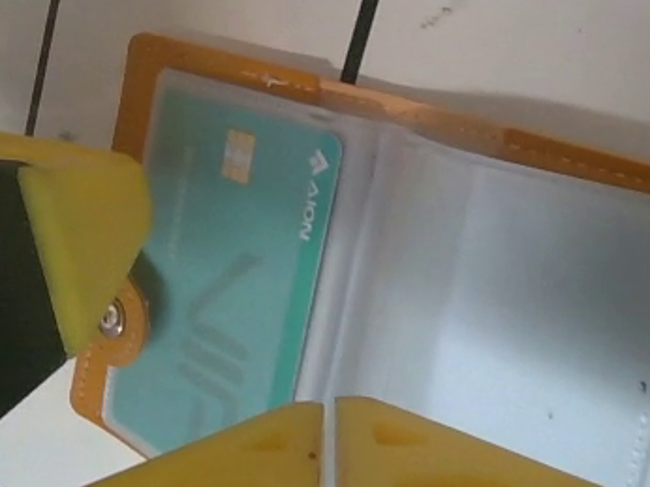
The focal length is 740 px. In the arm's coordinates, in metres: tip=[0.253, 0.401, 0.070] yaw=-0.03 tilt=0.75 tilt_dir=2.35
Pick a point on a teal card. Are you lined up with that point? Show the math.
Teal card: at (243, 179)
Where the gripper would land if it went straight down: (484, 356)
Error right in the picture ≈ -0.056 m
Error up in the picture ≈ 0.033 m
Picture right, in the arm's axes = (cos(yaw), sin(yaw)) = (cos(-0.03), sin(-0.03)) = (1.000, -0.030)
Picture up, in the arm's axes = (-sin(yaw), cos(yaw)) = (0.030, 1.000)
Move = error right × picture right + error up × picture up = -0.056 × (1.000, -0.030) + 0.033 × (0.030, 1.000) = (-0.055, 0.035) m
New position = tip + move = (0.253, 0.401) + (-0.055, 0.035) = (0.198, 0.436) m
Length of the move = √((-0.055)² + 0.035²) = 0.065 m
Lined up (within 0.02 m)? 0.065 ≥ 0.02, so no
